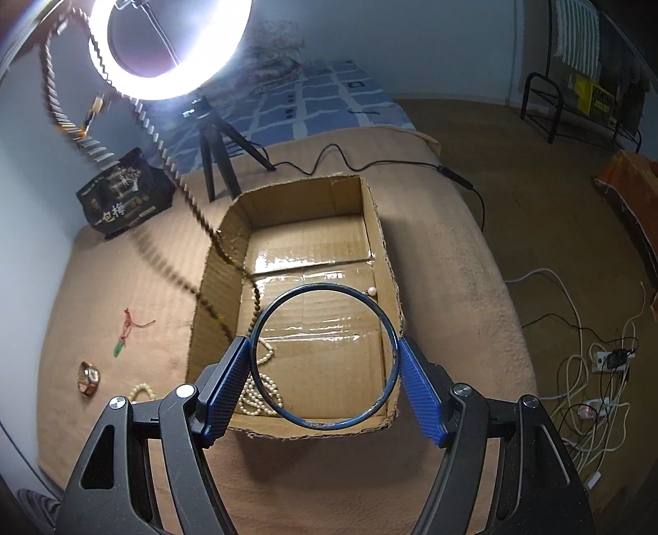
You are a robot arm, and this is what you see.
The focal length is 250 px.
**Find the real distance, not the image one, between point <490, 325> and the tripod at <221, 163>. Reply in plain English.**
I get 40.0 centimetres.

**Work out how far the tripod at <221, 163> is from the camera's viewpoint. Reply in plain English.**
Close to 32.1 centimetres.

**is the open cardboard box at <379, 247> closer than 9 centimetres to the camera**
no

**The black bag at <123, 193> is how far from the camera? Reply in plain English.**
Close to 39.5 centimetres.

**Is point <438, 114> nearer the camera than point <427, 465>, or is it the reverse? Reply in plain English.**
Looks like point <427, 465>.

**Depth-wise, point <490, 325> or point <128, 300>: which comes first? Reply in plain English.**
Point <490, 325>, I think.

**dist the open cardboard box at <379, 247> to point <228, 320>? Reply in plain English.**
approx 17.3 centimetres

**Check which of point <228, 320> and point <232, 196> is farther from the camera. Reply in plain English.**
I think point <232, 196>.

